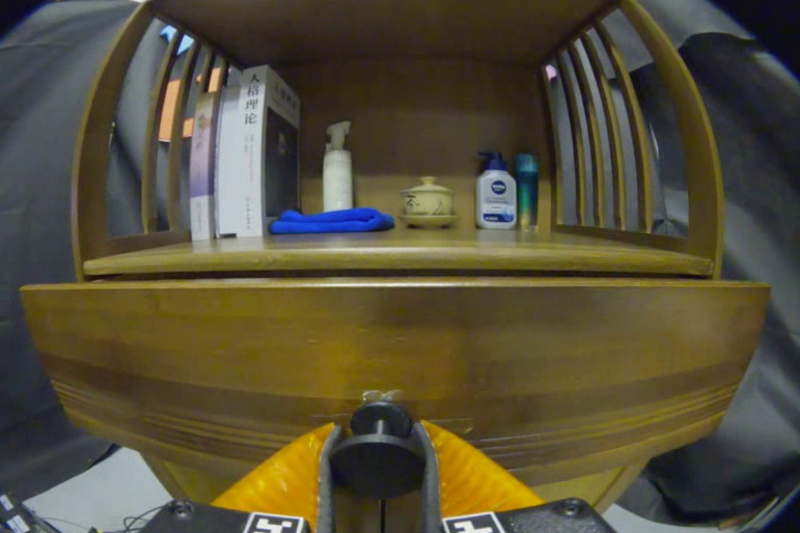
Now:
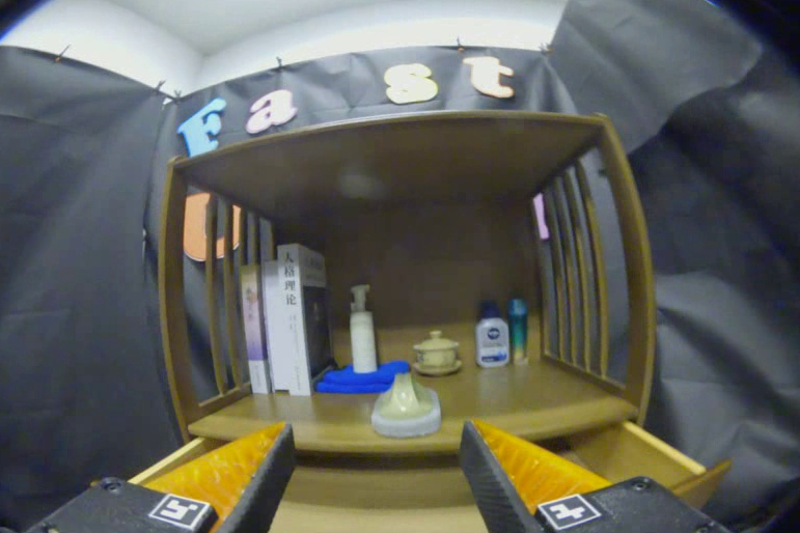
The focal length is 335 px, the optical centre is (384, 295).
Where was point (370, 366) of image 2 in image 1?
[345, 206]
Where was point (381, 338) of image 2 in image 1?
[360, 185]
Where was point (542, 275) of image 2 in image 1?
[556, 136]
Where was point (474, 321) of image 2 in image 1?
[475, 175]
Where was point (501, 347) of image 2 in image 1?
[507, 206]
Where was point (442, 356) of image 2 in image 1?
[436, 200]
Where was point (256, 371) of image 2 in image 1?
[198, 211]
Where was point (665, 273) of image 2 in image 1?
[678, 185]
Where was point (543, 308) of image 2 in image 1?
[557, 171]
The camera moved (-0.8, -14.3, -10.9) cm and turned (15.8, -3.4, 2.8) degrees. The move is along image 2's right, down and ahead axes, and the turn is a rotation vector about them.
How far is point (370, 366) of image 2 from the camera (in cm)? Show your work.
In image 1: (345, 206)
Lens distortion: too large to triangulate
Estimated depth ≈ 60.0 cm
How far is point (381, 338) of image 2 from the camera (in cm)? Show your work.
In image 1: (360, 185)
Lens distortion: too large to triangulate
Estimated depth ≈ 65.6 cm
